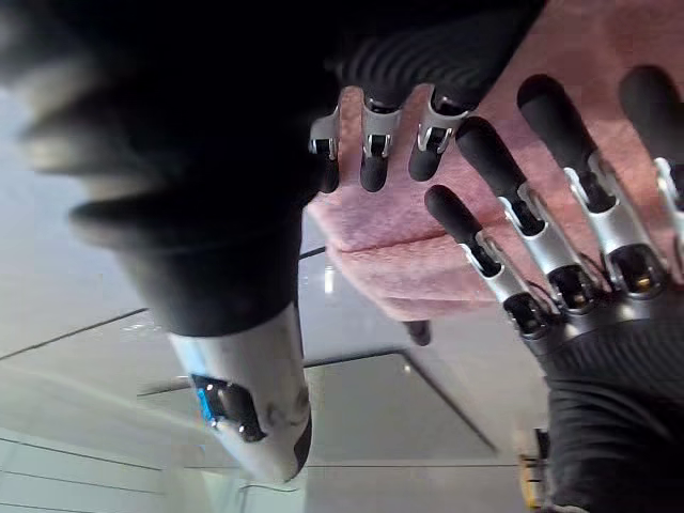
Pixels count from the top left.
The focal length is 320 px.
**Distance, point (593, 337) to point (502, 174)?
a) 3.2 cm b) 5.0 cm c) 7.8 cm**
c

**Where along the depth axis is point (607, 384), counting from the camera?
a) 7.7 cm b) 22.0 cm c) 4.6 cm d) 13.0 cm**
d

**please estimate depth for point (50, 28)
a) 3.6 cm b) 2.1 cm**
a

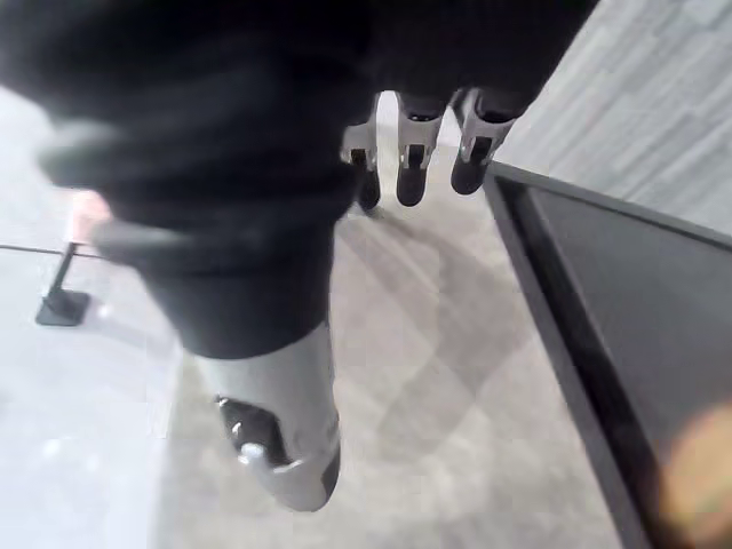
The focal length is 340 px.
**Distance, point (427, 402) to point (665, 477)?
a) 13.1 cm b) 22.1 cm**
a

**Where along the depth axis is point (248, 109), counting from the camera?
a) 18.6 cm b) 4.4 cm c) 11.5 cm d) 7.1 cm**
b

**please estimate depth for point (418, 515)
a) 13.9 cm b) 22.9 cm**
a

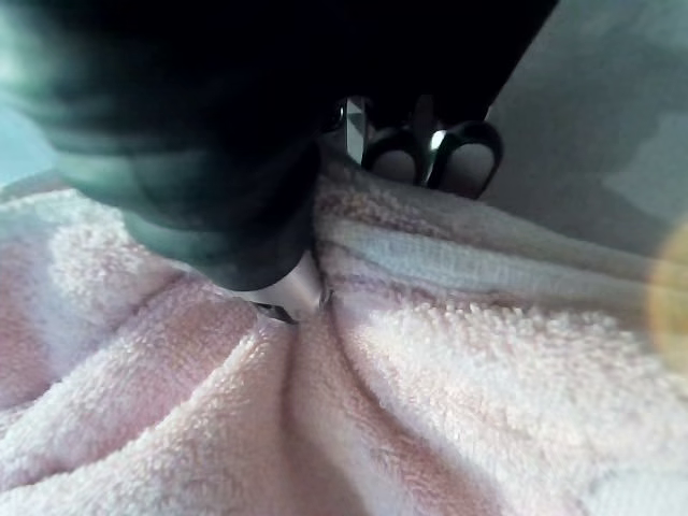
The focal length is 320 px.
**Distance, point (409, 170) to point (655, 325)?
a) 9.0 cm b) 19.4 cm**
a

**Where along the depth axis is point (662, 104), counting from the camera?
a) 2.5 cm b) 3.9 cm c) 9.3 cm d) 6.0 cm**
c

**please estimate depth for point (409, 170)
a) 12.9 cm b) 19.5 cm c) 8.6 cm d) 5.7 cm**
c

